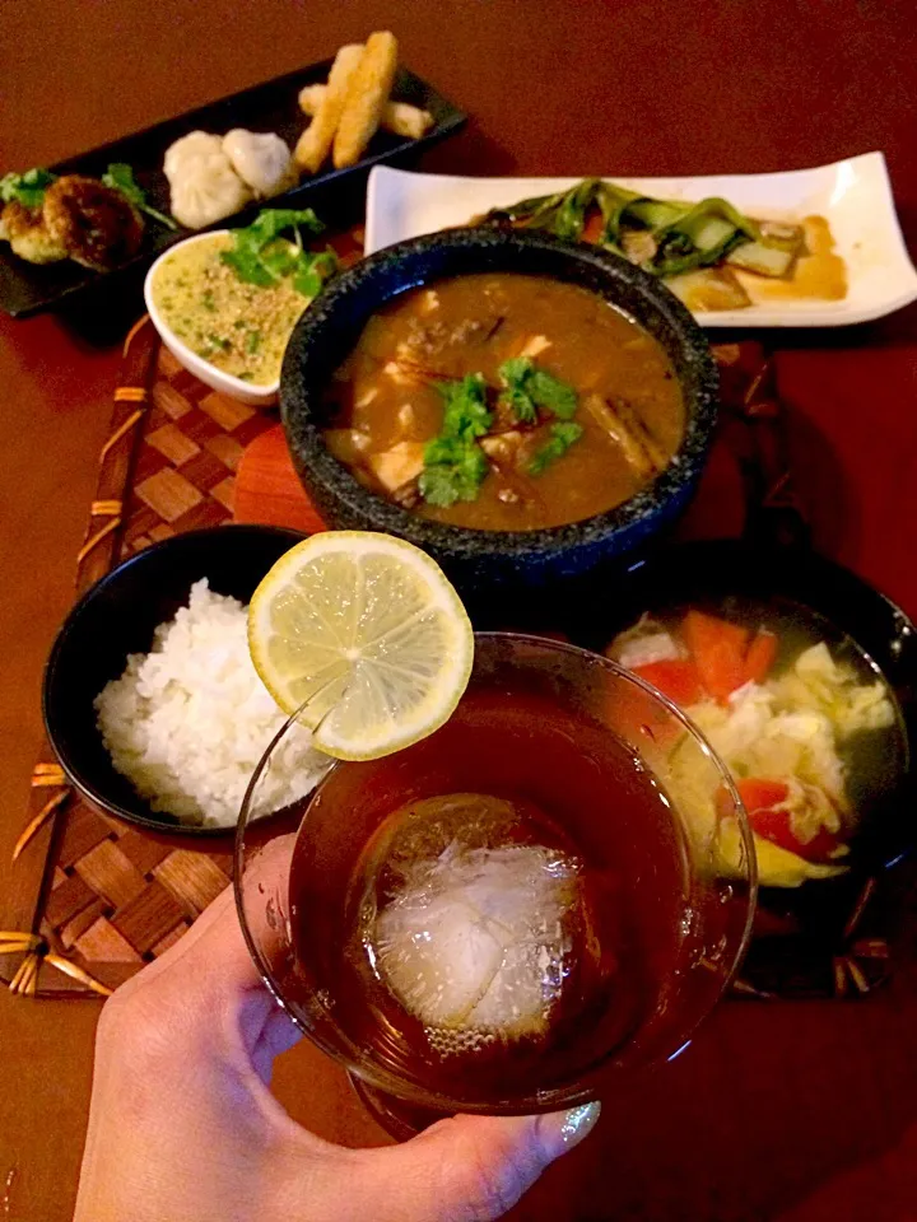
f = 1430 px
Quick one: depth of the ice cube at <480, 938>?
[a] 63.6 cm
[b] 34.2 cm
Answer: [b]
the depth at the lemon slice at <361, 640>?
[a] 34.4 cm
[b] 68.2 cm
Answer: [a]
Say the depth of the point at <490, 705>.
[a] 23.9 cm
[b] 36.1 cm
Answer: [b]
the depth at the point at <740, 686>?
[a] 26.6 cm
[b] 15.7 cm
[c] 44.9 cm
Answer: [c]
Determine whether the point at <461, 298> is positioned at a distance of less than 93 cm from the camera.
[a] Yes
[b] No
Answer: [a]
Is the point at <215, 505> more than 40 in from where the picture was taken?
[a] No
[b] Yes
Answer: [a]
